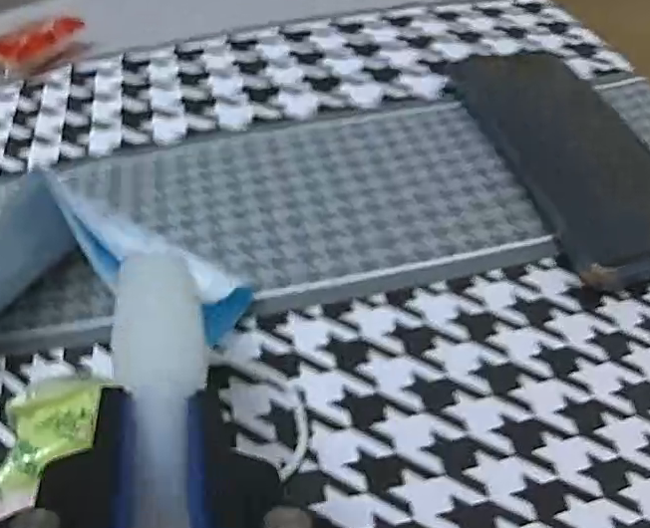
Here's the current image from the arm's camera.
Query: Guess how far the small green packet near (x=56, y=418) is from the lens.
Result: 16.5 cm
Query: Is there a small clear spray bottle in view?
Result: No
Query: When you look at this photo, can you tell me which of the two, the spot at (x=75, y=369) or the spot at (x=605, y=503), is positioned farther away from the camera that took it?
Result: The spot at (x=75, y=369)
